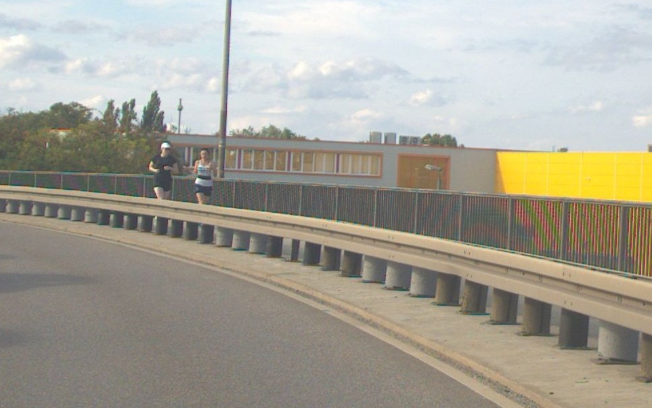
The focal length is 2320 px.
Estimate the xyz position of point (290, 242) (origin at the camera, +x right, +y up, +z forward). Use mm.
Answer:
(-497, -551, 33121)

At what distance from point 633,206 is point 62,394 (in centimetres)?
1279

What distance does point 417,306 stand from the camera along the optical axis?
2229cm

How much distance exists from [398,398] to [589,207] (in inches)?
554

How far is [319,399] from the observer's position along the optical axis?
576 inches

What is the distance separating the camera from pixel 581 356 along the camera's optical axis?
54.8 feet

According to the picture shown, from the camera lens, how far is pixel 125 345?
18.5 meters

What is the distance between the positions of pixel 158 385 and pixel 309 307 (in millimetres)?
7745

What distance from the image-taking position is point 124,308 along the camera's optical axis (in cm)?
2283

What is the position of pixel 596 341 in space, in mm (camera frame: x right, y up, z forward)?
(2013, -1017, 17195)

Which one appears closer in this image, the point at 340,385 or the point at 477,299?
the point at 340,385

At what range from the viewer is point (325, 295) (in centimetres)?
2503

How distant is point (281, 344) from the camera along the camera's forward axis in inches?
742

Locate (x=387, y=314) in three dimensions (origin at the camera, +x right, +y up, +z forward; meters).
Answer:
(0.58, -1.03, 21.95)

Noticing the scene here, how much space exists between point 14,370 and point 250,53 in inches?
1336

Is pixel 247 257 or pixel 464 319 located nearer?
pixel 464 319

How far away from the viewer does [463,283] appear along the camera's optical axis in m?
22.5

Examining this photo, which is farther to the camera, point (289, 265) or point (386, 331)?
point (289, 265)

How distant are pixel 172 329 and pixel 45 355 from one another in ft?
7.91

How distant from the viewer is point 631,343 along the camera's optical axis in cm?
1588

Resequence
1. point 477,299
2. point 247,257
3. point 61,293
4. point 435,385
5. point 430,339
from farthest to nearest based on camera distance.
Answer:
1. point 247,257
2. point 61,293
3. point 477,299
4. point 430,339
5. point 435,385

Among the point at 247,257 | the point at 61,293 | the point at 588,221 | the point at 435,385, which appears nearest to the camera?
the point at 435,385

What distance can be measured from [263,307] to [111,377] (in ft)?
23.8
